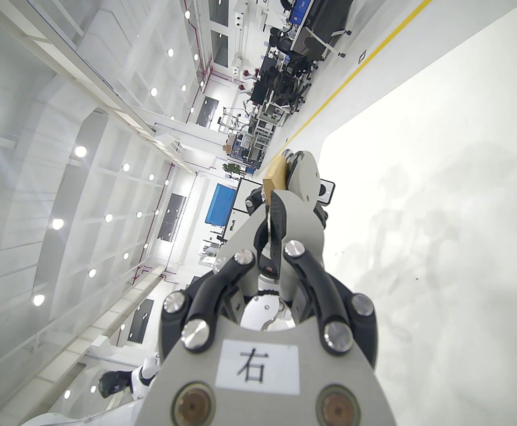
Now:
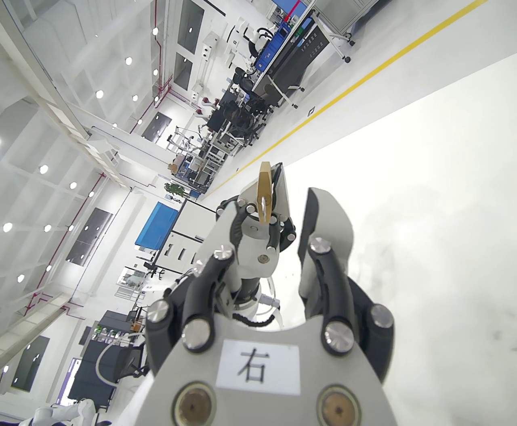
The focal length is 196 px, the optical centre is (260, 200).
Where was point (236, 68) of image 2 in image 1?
[271, 29]
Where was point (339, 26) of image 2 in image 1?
out of view
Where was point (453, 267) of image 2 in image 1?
out of view
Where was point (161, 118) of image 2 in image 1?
[209, 102]
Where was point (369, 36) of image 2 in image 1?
out of view
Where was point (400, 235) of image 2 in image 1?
[466, 204]
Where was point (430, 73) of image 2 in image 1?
out of view
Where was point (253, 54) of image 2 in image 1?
[286, 8]
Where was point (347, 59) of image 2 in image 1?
out of view
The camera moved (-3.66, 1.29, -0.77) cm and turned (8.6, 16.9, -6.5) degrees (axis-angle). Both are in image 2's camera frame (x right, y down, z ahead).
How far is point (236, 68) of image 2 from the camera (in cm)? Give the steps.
Match in image 1: (271, 29)
Lens distortion: too large to triangulate
Depth ≈ 370.2 cm
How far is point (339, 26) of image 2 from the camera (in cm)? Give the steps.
Match in image 1: out of view, so can't triangulate
Depth ≈ 220.3 cm
